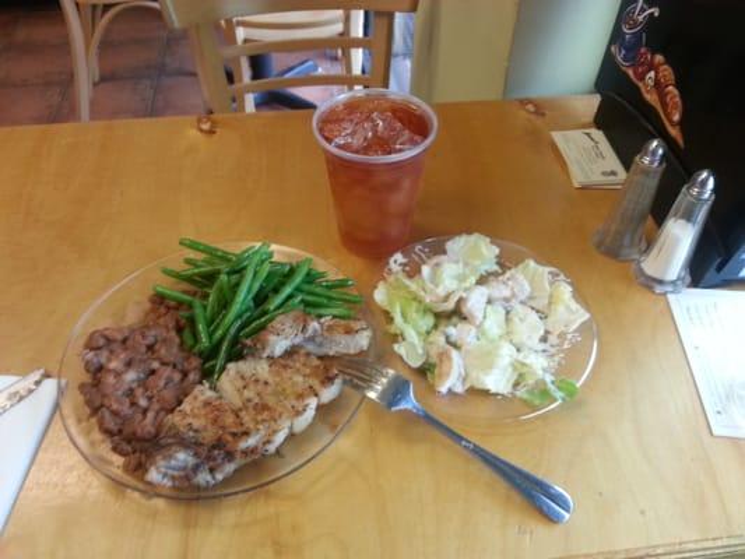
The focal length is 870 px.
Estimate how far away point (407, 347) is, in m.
0.657
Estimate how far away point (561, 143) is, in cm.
85.4
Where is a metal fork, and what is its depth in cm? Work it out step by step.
Location: (406, 400)
Opposite edges: (338, 358), (570, 512)
Span in pixels = sqrt((570 - 338)^2 + (512 - 358)^2) = 278 px
Actual span: about 20.0 cm
Distance from the camera = focal length * actual span / span in pixels = 870 * 20.0 / 278 = 62.6 cm
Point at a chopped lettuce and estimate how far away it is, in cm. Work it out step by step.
Location: (482, 322)
Opposite edges: (379, 285), (577, 389)
Span in pixels = sqrt((577 - 379)^2 + (389 - 285)^2) = 224 px
Actual span: about 17.3 cm
Distance from the camera = focal length * actual span / span in pixels = 870 * 17.3 / 224 = 67.2 cm
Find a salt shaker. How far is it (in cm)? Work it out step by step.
Location: (677, 238)
Opposite edges: (653, 289), (709, 171)
Span in pixels = sqrt((709 - 653)^2 + (289 - 171)^2) = 131 px
Actual span: about 10.3 cm
Distance from the camera = focal length * actual span / span in pixels = 870 * 10.3 / 131 = 68.4 cm
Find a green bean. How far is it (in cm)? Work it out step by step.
Location: (236, 301)
Opposite edges: (217, 341), (257, 253)
Span in pixels = sqrt((257 - 217)^2 + (341 - 253)^2) = 97 px
Actual span: about 7.4 cm
Distance from the camera = focal length * actual span / span in pixels = 870 * 7.4 / 97 = 66.4 cm
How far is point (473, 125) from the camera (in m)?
0.875
